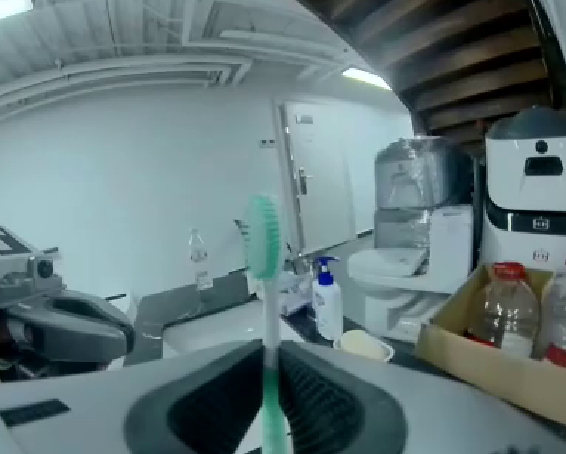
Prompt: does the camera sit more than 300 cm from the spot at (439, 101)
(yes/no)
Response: no

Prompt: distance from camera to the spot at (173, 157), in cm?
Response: 213.2 cm

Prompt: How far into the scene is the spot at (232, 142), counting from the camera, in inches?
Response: 95.2 in

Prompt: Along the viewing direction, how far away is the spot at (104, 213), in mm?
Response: 1841 mm

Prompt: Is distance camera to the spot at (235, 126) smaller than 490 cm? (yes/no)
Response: yes

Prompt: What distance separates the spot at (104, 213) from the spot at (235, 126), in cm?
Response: 170.1 cm

